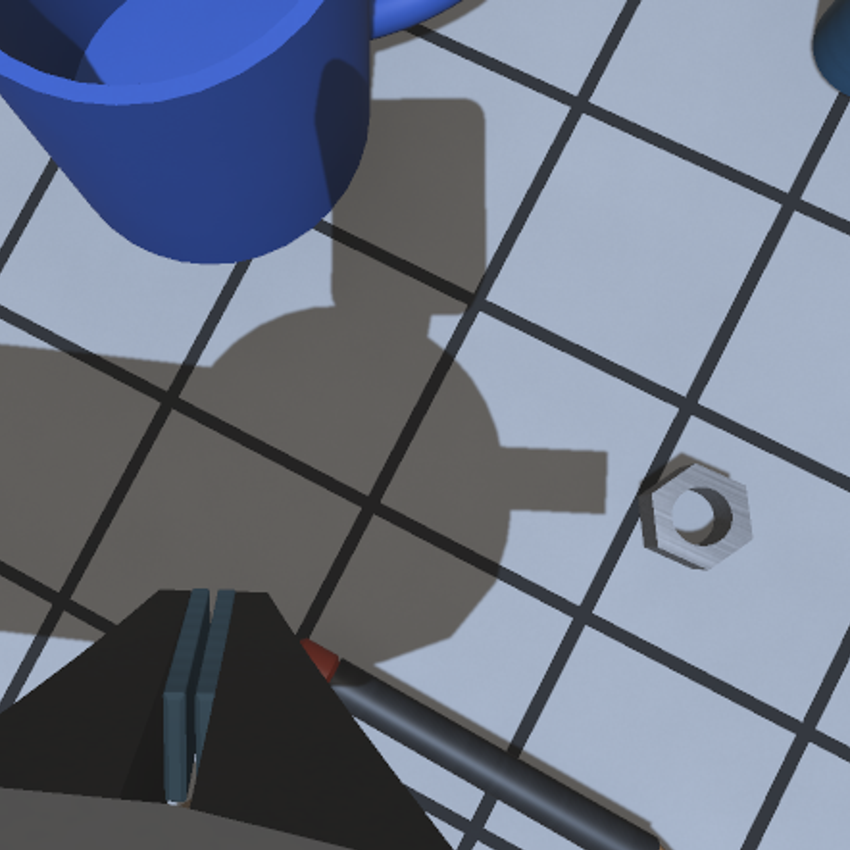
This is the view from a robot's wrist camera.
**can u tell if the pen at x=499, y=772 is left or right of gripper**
right

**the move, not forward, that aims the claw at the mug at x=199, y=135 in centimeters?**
left 0.7, up 5.7

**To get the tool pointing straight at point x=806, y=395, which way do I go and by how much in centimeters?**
right 12.0, up 0.5

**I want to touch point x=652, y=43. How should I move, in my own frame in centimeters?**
right 9.0, up 7.9, forward 13.4

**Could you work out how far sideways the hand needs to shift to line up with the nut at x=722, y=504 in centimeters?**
right 9.8

